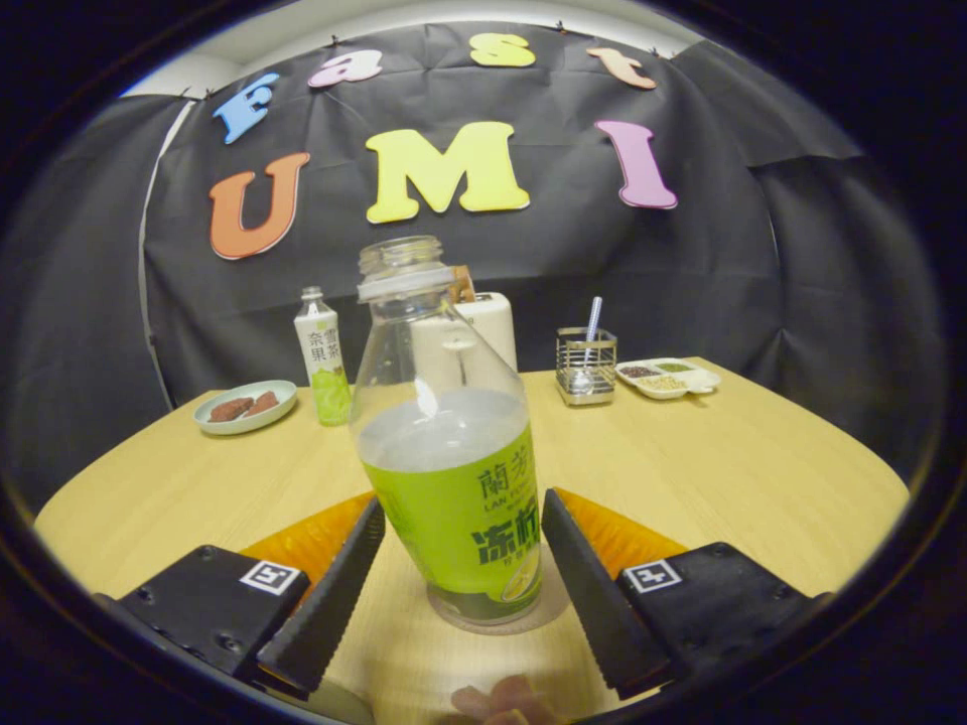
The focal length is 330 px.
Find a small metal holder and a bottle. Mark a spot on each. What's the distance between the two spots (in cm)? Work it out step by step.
Small metal holder: pixel (584, 358), depth ≈ 41.4 cm
Bottle: pixel (441, 404), depth ≈ 10.4 cm
Offset in the image plane ≈ 16.8 cm
Depth offset = 41.4 − 10.4 = 31.0 cm
Distance = √(offset in the image plane² + depth offset²) = √(16.8² + 31.0²) = 35.3 cm
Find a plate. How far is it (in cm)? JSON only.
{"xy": [244, 424], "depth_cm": 37.8}
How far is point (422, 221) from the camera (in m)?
0.580
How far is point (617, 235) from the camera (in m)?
0.572
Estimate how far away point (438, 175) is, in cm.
55.3
